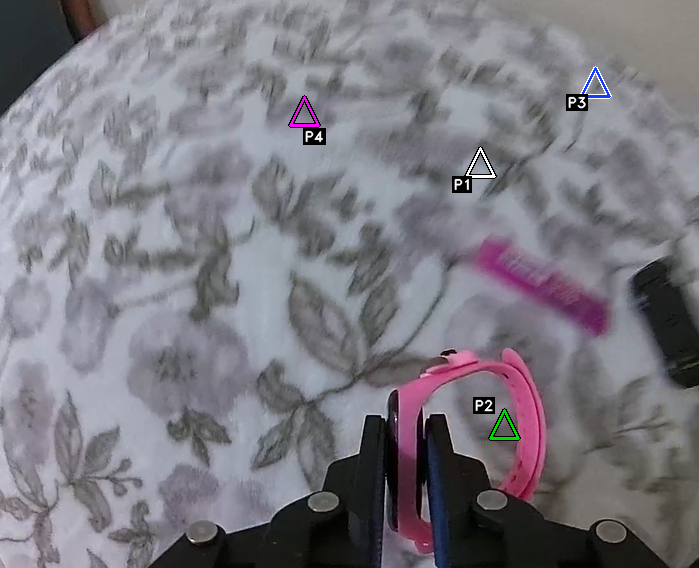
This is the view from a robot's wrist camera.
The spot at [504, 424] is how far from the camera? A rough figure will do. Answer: 0.16 meters
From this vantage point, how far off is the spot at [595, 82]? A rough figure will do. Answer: 0.28 meters
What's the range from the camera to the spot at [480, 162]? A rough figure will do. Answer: 0.23 meters
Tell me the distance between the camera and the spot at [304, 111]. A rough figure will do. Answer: 0.26 meters
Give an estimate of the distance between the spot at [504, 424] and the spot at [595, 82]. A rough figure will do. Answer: 0.32 meters
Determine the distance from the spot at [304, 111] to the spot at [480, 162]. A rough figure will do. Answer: 0.13 meters
